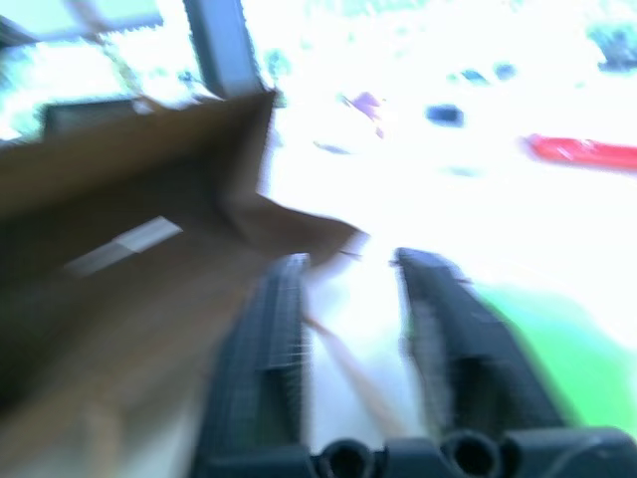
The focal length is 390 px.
- what is distance of point [412, 351] to the camera
Measure in centimetres.
- 8.2 cm.
- What's the camera's distance to point [590, 205]? Measure in centimetres.
- 31.9 cm.
- How much greater is the camera distance to point [431, 208] than to point [621, 462]? Measure in centimetres.
- 30.8 cm.
- What is the depth value of point [258, 392]? Measure in centimetres.
- 6.0 cm.
- depth of point [516, 377]
Measure in centimetres.
- 6.1 cm.
- Estimate the camera's range to point [114, 384]. Measure in centimetres.
- 17.2 cm.
